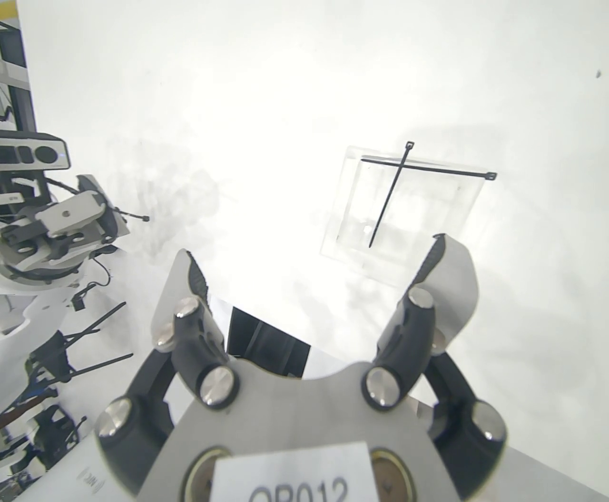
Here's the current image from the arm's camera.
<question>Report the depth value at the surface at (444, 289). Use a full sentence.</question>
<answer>The z-distance from the camera to the surface at (444, 289) is 7.8 centimetres.</answer>
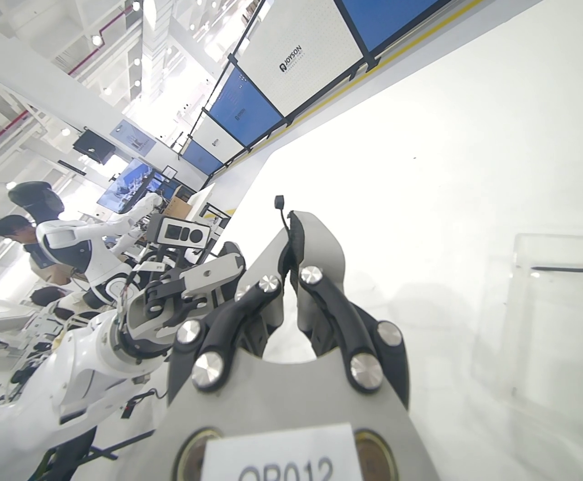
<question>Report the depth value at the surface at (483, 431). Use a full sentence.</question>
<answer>The z-distance from the camera to the surface at (483, 431) is 12.0 centimetres.</answer>
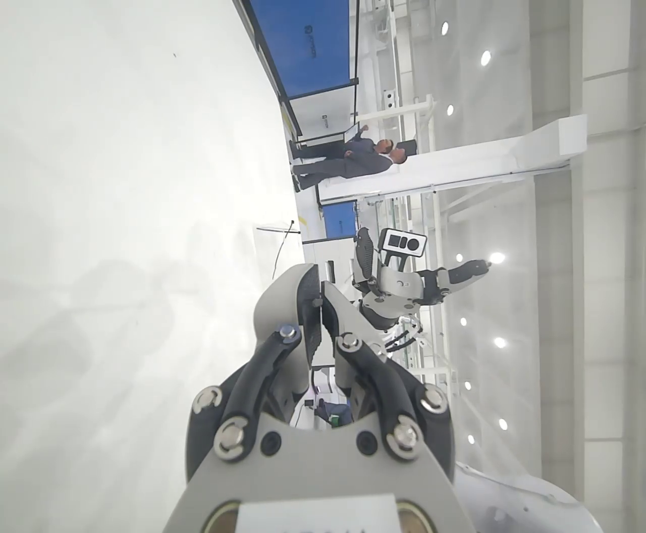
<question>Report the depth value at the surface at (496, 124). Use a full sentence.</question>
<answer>The z-distance from the camera to the surface at (496, 124) is 258.7 centimetres.</answer>
